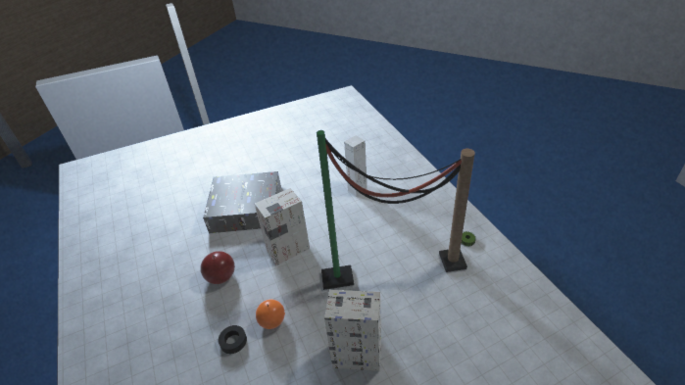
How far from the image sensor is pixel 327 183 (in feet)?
3.023

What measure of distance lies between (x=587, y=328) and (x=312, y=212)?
757 millimetres

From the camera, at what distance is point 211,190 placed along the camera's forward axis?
1.328 metres

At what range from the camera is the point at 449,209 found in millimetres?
1292

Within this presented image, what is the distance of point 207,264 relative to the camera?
1.114 meters

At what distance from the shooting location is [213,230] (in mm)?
1281

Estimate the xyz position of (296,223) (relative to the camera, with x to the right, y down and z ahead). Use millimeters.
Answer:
(-113, 77, 1138)

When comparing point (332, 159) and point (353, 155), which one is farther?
point (353, 155)

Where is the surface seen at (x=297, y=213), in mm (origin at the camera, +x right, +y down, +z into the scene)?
(-109, 50, 1119)

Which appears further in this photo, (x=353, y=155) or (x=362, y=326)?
(x=353, y=155)

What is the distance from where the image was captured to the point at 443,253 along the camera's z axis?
115.4 cm

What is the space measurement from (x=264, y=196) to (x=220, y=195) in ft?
0.404

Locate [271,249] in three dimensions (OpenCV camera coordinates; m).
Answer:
(-0.174, 0.141, 1.151)

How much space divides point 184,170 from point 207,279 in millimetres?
511

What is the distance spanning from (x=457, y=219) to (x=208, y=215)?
660mm

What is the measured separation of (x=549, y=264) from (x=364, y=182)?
140.5 centimetres

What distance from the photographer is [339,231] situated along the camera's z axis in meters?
1.257

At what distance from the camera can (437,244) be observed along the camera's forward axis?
3.928ft

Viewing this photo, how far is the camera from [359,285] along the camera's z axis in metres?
1.118

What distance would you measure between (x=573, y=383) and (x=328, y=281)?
0.570 metres
